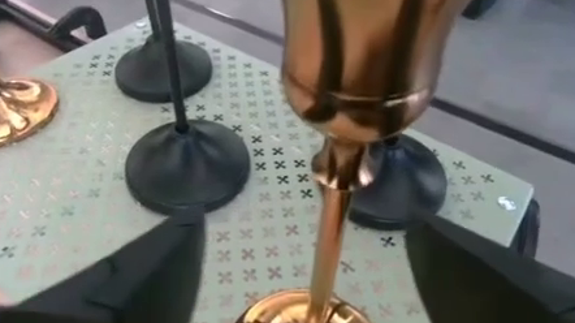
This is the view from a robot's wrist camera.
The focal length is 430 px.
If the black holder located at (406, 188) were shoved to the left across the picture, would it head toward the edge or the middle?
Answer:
the middle
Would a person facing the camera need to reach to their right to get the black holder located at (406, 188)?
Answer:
no
